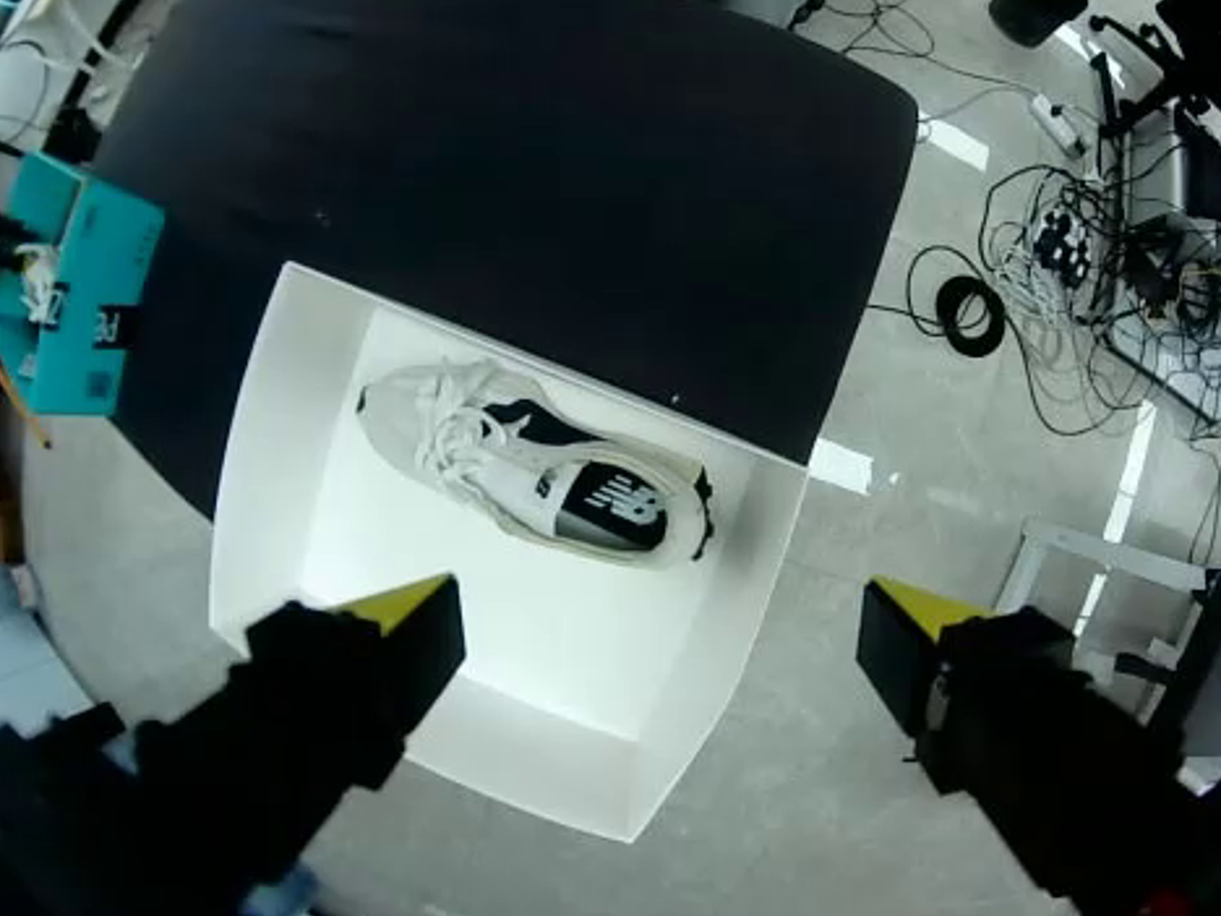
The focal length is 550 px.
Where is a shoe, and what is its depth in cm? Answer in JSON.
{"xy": [473, 431], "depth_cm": 37.3}
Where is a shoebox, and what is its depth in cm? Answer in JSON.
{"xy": [596, 682], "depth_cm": 44.2}
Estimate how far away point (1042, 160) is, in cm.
117.7
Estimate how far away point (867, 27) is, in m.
1.209
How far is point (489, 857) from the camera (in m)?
1.192
